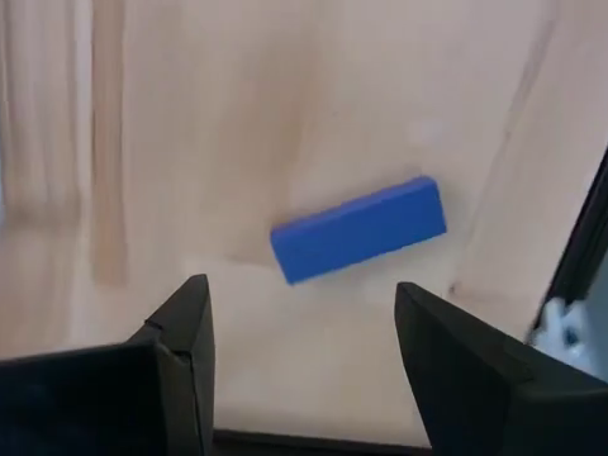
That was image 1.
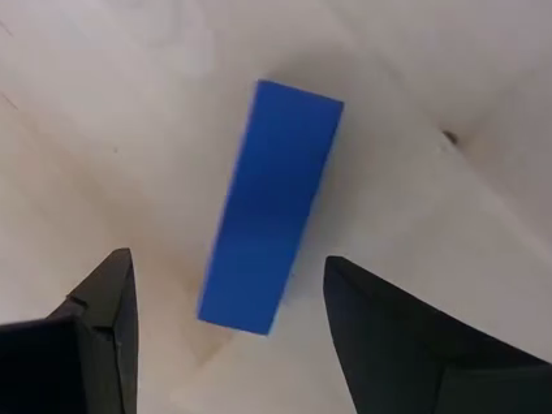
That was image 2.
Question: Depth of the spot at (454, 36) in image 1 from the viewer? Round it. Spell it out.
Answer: Seventeen centimetres

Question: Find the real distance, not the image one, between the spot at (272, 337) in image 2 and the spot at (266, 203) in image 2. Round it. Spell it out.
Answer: Six centimetres

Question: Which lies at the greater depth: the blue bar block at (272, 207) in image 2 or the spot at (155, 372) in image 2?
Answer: The spot at (155, 372) in image 2

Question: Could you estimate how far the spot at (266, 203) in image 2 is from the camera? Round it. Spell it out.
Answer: Twelve centimetres

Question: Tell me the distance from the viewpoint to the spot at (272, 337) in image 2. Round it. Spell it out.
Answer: Fifteen centimetres

